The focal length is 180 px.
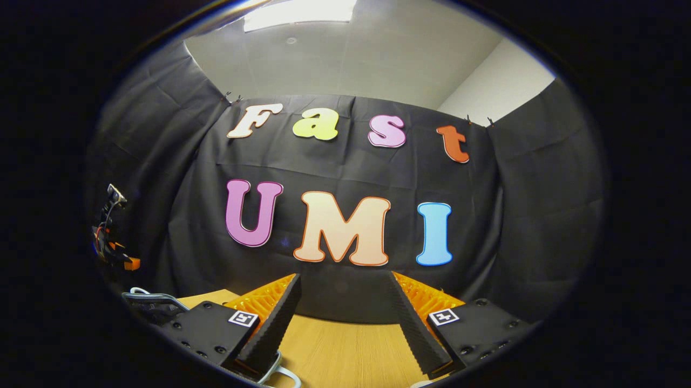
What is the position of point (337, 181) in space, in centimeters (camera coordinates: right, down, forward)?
(-3.8, -8.2, 72.3)

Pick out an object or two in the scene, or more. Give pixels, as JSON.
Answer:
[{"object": "worktop", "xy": [345, 350]}, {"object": "suitcase", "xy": [148, 301]}]

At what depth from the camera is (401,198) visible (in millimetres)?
728

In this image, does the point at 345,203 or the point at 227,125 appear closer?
the point at 345,203

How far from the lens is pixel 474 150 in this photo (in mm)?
813

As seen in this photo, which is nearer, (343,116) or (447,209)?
(447,209)

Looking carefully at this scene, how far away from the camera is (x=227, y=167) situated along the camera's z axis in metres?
0.701

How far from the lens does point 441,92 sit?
169.9 cm

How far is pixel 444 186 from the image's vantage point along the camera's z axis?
2.447ft

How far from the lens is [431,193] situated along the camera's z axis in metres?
0.735

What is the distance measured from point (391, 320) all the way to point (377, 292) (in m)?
0.184

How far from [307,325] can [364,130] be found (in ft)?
3.500

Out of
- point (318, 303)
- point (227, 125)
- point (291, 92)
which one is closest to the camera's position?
point (318, 303)

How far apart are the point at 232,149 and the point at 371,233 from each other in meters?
0.839

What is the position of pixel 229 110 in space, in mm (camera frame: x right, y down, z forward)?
(-834, -715, 866)

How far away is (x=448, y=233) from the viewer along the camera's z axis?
67.0 centimetres

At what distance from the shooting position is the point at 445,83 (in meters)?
1.497

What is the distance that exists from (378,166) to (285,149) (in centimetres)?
44.4
